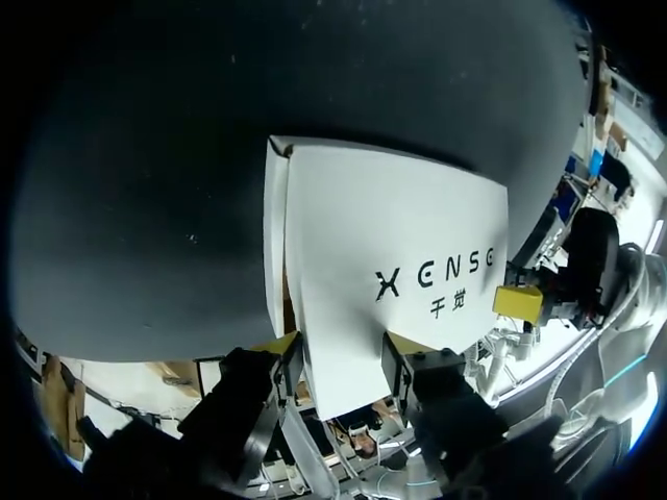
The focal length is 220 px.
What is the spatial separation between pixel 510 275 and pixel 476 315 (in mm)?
72

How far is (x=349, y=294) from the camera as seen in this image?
103 millimetres

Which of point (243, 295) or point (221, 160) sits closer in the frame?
point (221, 160)

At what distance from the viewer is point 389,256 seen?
0.107 m

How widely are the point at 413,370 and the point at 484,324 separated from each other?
166 millimetres

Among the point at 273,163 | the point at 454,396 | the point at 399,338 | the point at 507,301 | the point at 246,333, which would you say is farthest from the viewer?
the point at 246,333

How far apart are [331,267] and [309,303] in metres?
0.019

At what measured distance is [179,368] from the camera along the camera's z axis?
80.1 centimetres

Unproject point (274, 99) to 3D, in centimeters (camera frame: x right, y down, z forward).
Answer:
(-3.4, -7.8, 8.4)

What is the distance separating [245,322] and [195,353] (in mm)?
86

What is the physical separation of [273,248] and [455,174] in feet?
0.381

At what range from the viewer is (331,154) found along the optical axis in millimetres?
82

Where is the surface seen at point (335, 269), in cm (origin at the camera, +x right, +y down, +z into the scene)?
(-0.4, 0.5, 9.7)

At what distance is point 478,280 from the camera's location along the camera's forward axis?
0.154m

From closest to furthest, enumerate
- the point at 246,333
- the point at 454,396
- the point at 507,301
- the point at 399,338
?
the point at 454,396 < the point at 399,338 < the point at 507,301 < the point at 246,333

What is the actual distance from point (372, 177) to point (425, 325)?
0.099m

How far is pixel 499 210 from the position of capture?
0.509 feet

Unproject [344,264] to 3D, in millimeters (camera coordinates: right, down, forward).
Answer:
(1, 3, 98)

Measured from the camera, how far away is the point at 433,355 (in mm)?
79

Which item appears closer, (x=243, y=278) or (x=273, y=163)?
(x=273, y=163)

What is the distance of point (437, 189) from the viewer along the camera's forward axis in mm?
112

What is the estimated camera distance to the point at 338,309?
10.2 cm
